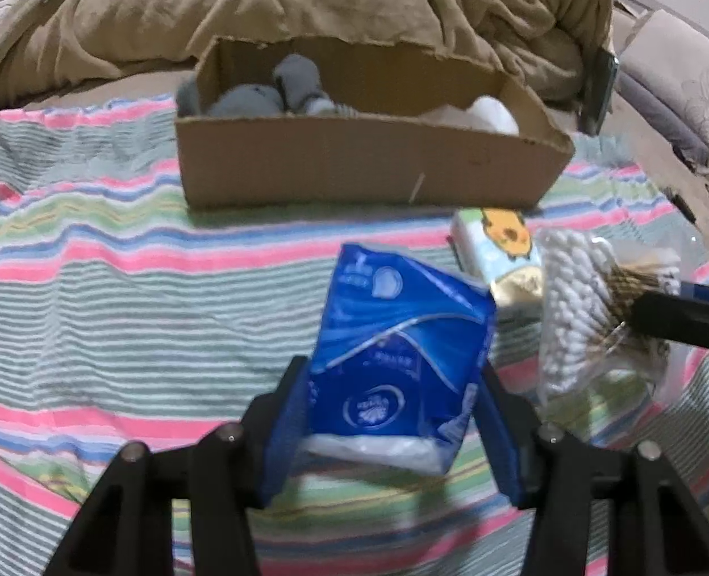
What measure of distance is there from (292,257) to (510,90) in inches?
9.53

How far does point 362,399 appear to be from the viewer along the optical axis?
107 millimetres

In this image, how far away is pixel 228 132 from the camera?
0.497 ft

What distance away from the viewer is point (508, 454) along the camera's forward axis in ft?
0.234

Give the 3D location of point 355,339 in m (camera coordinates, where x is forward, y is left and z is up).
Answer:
(0.108, 0.000, -0.016)

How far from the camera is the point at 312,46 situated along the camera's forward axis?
8.62 inches

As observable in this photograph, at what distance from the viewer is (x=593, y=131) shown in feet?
1.386

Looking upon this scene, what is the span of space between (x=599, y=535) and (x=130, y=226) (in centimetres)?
36.1

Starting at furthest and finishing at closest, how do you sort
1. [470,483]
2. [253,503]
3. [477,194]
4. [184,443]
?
1. [477,194]
2. [470,483]
3. [184,443]
4. [253,503]

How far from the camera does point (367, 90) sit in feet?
0.843

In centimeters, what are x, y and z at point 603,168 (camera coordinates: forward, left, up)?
(34.7, -31.7, 15.4)

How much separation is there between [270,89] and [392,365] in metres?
0.192

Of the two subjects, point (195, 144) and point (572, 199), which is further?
point (572, 199)

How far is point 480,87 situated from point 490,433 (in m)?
0.292

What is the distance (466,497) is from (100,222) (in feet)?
0.869

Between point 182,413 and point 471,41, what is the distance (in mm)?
519

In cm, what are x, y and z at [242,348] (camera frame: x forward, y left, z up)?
(15.3, 5.1, -2.8)

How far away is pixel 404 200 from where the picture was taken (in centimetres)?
22.0

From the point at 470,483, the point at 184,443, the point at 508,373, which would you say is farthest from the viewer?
the point at 508,373

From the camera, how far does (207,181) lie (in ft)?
0.586

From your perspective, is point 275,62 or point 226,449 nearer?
point 226,449

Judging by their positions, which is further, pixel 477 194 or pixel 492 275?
pixel 477 194

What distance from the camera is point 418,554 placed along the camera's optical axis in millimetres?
134
